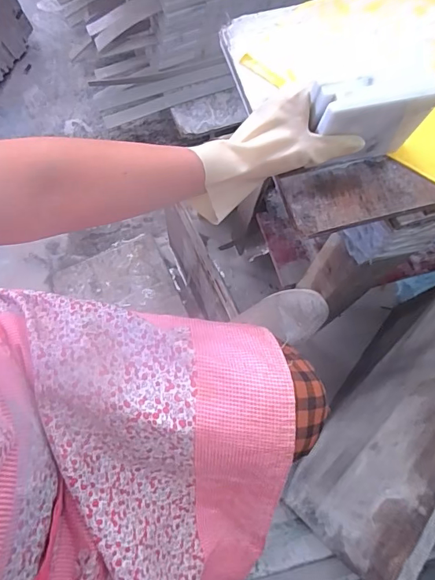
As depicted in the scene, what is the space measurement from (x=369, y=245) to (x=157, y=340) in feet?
0.973

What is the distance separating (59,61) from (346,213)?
4.551 feet

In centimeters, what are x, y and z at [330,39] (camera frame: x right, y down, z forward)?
(14.0, -31.8, 51.5)

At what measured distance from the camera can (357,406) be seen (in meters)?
0.982

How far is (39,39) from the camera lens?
145.5 centimetres

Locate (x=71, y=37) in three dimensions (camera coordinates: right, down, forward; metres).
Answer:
(-0.561, -0.975, 1.464)

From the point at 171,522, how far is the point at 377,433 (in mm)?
452

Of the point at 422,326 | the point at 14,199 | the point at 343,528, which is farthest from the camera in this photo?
the point at 422,326

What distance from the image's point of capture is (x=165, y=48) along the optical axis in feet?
3.392

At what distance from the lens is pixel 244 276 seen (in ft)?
4.108

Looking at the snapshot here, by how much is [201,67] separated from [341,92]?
0.889 metres

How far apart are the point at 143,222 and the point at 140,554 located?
96.3 centimetres

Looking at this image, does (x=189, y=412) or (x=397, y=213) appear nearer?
(x=189, y=412)

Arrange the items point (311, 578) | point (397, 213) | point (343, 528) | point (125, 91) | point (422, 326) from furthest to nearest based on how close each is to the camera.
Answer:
point (125, 91) → point (422, 326) → point (311, 578) → point (343, 528) → point (397, 213)

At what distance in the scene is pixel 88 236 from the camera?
1241mm

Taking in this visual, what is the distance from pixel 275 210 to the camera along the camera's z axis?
96.0 cm

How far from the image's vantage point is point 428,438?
0.652 metres

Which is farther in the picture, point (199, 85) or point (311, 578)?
point (199, 85)

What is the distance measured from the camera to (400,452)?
0.699m

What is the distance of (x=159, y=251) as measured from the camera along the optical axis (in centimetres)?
122.2

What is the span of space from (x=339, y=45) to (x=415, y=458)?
54.8 cm

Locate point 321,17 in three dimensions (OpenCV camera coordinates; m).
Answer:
(0.133, -0.355, 0.523)

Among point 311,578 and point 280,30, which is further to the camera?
point 311,578
